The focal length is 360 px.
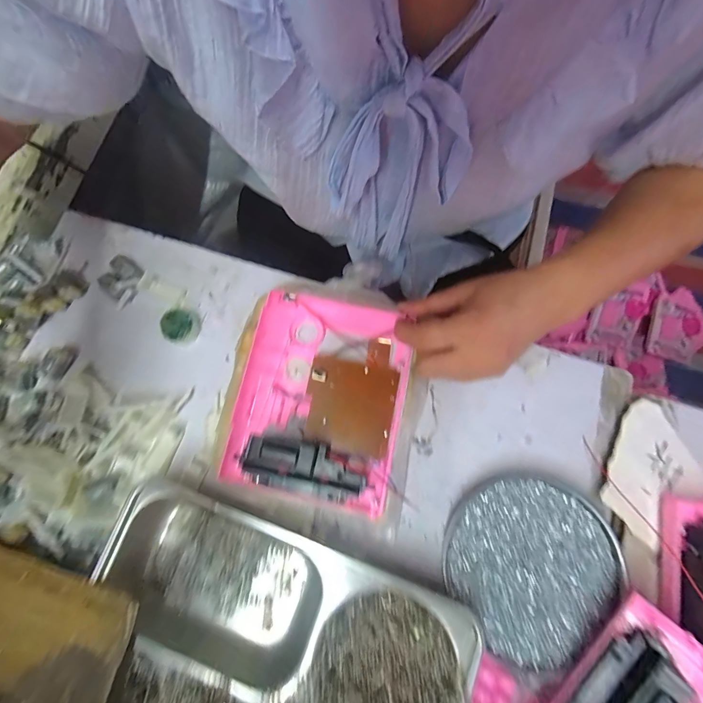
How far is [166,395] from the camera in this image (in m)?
0.34

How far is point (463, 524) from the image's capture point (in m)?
0.30

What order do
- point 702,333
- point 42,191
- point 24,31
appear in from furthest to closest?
point 702,333
point 42,191
point 24,31

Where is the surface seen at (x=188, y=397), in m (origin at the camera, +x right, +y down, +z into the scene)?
(-0.154, 0.043, 0.337)

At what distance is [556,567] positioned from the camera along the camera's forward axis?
0.29 m

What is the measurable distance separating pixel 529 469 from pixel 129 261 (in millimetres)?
424

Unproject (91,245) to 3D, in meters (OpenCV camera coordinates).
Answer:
(-0.274, -0.112, 0.376)

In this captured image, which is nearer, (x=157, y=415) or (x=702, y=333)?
(x=157, y=415)

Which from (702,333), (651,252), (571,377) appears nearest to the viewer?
(651,252)

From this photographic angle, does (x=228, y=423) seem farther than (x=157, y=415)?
No

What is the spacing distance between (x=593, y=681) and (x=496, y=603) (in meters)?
0.07

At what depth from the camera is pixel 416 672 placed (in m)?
0.25

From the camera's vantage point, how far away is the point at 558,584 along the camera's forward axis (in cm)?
28.4

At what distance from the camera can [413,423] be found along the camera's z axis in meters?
0.30

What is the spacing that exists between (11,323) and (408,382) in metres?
0.38

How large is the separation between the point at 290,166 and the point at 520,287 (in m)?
0.19

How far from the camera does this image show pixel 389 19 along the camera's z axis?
0.560 feet

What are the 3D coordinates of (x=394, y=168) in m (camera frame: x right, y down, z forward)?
(0.031, -0.131, 0.255)

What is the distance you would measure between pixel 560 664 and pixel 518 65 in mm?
395

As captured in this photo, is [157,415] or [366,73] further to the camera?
[157,415]

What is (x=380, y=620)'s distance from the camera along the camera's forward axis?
260 mm

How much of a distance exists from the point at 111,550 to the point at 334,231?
0.31 meters

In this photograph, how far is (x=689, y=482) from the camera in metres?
0.29
